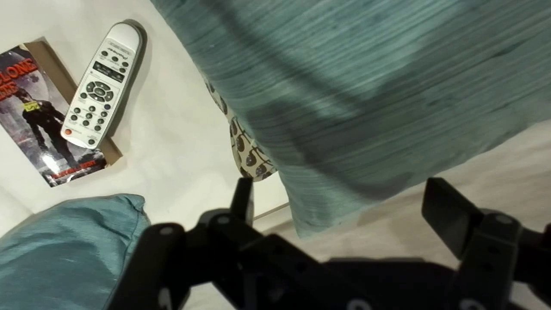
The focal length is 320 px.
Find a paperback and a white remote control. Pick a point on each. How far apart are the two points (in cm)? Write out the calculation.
Paperback: at (47, 120), depth ~ 40.6 cm
White remote control: at (103, 86), depth ~ 37.9 cm
Difference in the image plane ~ 9.5 cm
Depth difference = 40.6 - 37.9 = 2.7 cm
Straight-line distance = sqrt(difference in the image plane**2 + depth difference**2) = sqrt(9.5**2 + 2.7**2) = 9.9 cm
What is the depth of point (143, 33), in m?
0.38
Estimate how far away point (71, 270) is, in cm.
43.1
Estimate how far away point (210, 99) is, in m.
0.41
